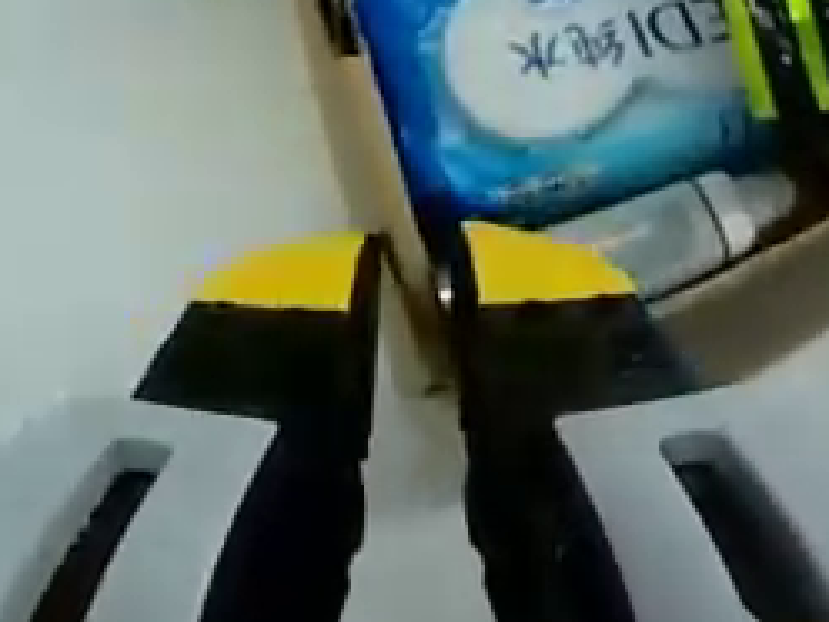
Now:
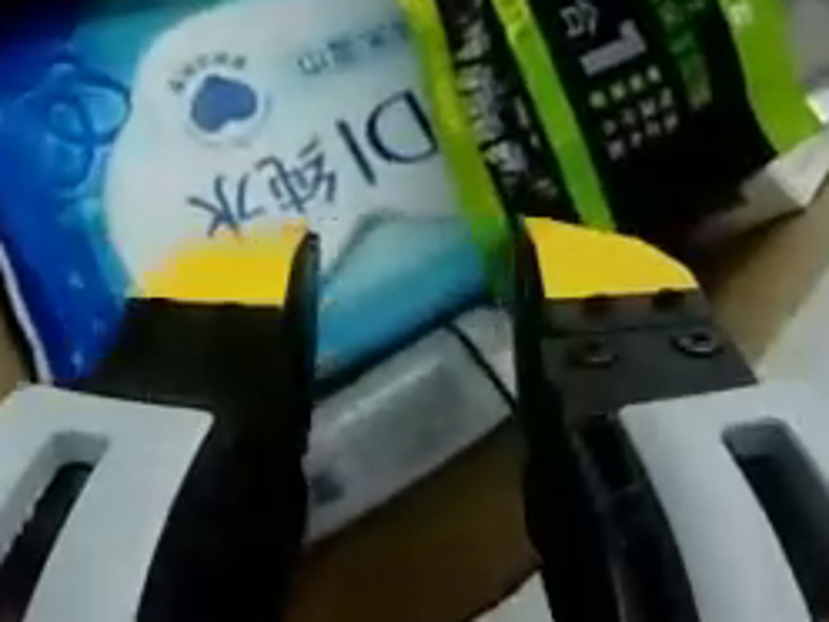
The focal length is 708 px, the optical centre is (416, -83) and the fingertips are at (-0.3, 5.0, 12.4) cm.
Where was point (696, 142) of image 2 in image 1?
out of view
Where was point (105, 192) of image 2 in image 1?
[443, 36]
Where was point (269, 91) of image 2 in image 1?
out of view
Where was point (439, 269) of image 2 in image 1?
[690, 130]
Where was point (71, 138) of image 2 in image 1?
out of view
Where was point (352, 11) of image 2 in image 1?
out of view
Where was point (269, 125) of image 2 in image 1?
[577, 4]
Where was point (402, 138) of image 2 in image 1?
[673, 31]
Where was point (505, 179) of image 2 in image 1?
[762, 33]
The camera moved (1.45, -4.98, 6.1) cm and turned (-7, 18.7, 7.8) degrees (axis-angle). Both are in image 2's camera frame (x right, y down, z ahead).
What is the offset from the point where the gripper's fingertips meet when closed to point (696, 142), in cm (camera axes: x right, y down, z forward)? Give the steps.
Same point in image 1: out of view, so can't triangulate
Depth: about 14.1 cm
Right of the camera: about 6.1 cm
Down from the camera: about 4.9 cm
From the fingertips = (right, down, depth) - fingertips = (6.1, 4.9, 14.1) - (-0.3, 5.0, 12.4) = (6.4, -0.1, 1.7) cm
Would the fingertips close on that exact spot? no
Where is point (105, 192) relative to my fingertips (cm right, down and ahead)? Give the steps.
Same point in image 1: (443, 36)
Lens distortion: too large to triangulate
Depth: about 13.9 cm
Right of the camera: about -7.0 cm
Down from the camera: about 6.1 cm
From the fingertips = (right, down, depth) - fingertips = (-7.0, 6.1, 13.9) - (-0.3, 5.0, 12.4) = (-6.7, 1.1, 1.5) cm
Would the fingertips close on that exact spot? no
